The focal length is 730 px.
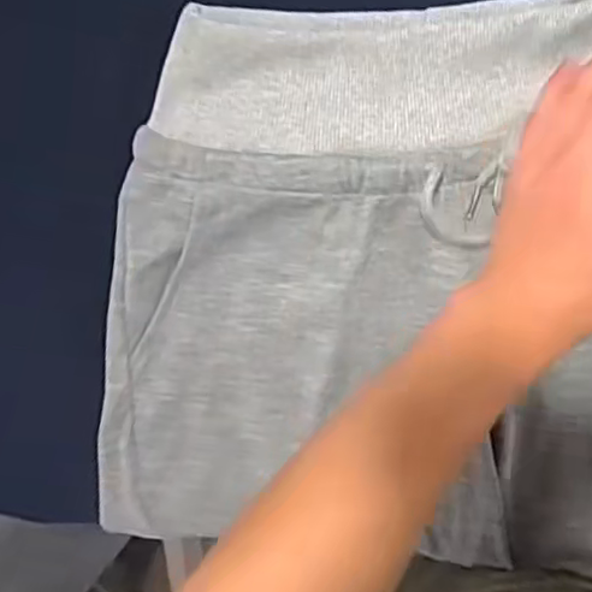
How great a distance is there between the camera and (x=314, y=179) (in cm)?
41.4

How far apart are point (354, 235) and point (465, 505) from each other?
17.3cm

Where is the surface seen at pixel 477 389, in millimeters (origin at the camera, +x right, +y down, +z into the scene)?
(85, 42, 339)

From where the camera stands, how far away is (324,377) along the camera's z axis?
1.438ft

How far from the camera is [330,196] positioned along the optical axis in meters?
0.418

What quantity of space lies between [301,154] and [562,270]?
0.533ft

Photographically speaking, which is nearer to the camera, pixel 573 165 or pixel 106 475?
pixel 573 165

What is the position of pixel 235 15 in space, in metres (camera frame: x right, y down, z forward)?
(-0.036, -0.166, 0.420)

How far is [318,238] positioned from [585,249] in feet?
0.514

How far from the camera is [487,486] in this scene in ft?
1.430

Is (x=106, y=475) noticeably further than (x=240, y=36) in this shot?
Yes

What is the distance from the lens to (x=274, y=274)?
44.0 centimetres

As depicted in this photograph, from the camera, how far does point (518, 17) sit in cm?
36.5

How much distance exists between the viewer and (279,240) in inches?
16.95

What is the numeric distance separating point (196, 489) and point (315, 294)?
145 millimetres

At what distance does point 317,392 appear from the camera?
17.35 inches

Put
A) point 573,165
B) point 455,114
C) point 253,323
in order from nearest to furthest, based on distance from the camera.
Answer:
point 573,165 < point 455,114 < point 253,323

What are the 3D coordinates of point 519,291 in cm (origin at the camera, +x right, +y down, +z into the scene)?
(10.6, -0.2, 33.8)

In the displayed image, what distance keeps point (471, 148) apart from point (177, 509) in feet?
0.935

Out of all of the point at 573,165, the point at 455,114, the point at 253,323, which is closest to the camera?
the point at 573,165

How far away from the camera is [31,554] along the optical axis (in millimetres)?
821

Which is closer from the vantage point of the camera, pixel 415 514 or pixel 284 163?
pixel 415 514

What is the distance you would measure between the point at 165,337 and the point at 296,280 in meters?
0.086
